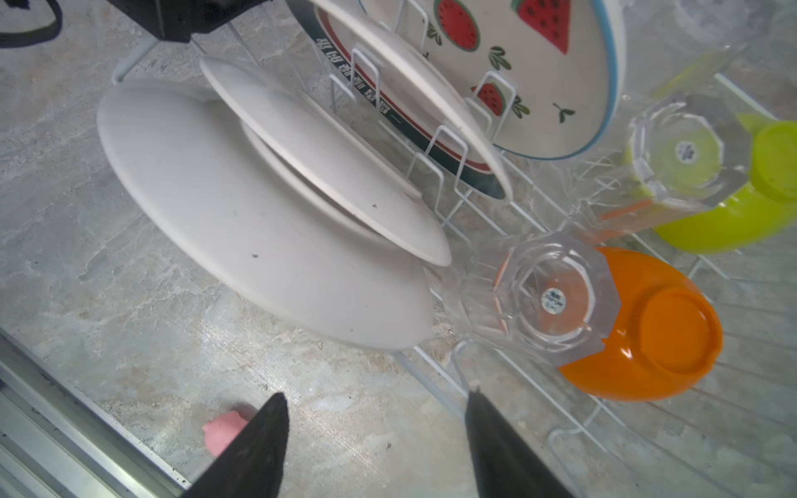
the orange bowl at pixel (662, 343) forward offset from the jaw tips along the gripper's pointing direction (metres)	0.073
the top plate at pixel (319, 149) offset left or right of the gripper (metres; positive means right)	-0.022
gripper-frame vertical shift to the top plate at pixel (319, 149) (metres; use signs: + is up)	0.070
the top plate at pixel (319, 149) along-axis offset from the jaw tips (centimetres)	5.7
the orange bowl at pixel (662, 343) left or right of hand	right
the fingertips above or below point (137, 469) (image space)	above
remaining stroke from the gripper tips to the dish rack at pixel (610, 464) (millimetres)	78
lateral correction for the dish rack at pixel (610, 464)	right
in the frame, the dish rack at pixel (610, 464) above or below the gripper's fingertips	below
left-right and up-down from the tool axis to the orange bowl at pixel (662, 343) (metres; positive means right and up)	[0.188, -0.045]
